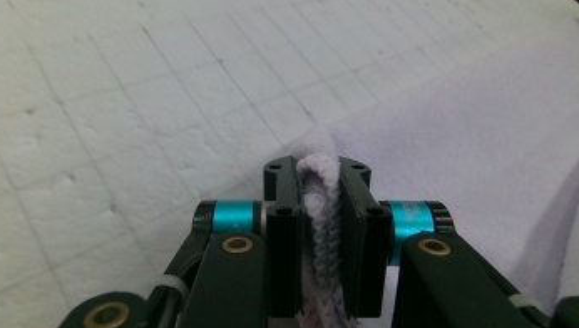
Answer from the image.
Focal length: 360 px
<question>Tell me the distance between the camera and the spot at <263, 303>.
[A] 12cm [B] 8cm [C] 6cm [D] 4cm</question>
<answer>[C]</answer>
<question>Tell me the distance between the camera and the spot at <146, 188>.
[A] 24cm [B] 16cm [C] 10cm</question>
<answer>[C]</answer>
<question>Tell me the distance between the camera and the spot at <285, 81>.
[A] 15cm [B] 28cm</question>
<answer>[A]</answer>
<question>Tell me the distance between the camera and the spot at <402, 275>.
[A] 3cm [B] 7cm [C] 2cm [D] 15cm</question>
<answer>[B]</answer>
<question>Tell me the distance between the camera and the spot at <236, 225>.
[A] 2cm [B] 4cm [C] 8cm</question>
<answer>[C]</answer>
